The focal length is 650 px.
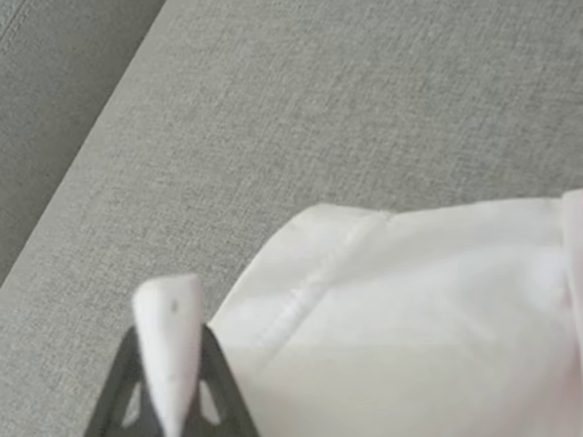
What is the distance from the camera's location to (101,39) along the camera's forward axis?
403mm

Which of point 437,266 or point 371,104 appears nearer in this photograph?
point 437,266

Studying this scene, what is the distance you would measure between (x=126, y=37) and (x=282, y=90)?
0.228 m

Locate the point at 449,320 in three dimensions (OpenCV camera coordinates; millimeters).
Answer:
(33, 22, 145)

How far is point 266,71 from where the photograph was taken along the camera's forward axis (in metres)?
0.231

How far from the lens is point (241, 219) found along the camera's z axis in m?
0.202

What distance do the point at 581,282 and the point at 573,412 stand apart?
27 mm

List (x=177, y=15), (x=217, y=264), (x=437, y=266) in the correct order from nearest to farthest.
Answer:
(x=437, y=266)
(x=217, y=264)
(x=177, y=15)

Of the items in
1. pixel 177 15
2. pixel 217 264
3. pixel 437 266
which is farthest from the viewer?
pixel 177 15

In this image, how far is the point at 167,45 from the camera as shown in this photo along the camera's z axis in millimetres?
275

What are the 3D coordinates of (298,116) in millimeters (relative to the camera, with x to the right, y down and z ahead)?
(1, -32, 214)

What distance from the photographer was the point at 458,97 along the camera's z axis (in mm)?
195

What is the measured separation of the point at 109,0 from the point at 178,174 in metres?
0.229

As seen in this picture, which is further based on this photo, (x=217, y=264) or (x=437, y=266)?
(x=217, y=264)

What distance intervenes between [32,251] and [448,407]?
180mm

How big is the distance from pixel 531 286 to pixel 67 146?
315 mm

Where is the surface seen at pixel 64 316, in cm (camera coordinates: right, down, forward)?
(-8.0, 3.4, 21.9)

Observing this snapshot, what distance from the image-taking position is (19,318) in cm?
23.1

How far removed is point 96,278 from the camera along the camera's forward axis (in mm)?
220

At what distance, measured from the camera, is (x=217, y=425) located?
8.0cm

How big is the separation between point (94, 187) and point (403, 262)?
0.465 feet

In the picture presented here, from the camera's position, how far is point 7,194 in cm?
37.0
